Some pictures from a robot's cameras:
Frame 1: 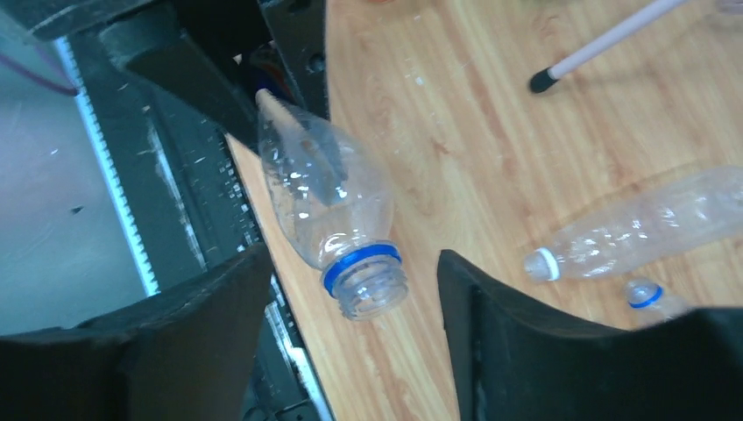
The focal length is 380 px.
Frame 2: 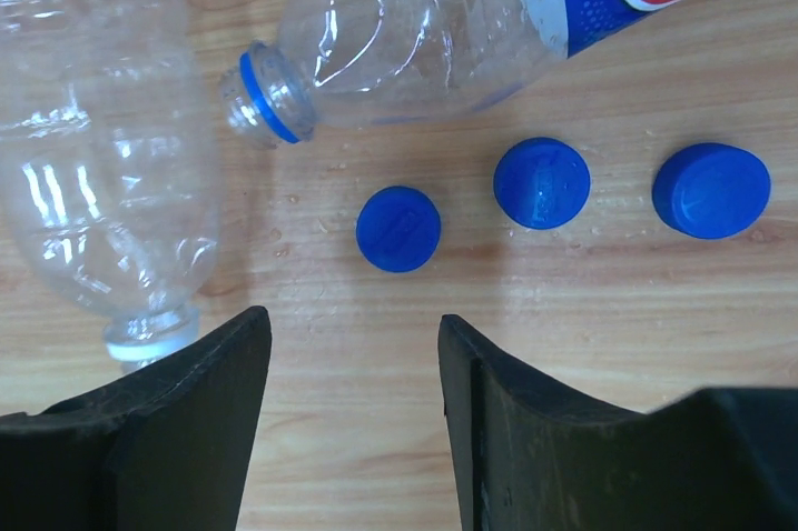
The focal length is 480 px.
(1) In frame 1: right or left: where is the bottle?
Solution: right
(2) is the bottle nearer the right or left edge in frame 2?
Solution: left
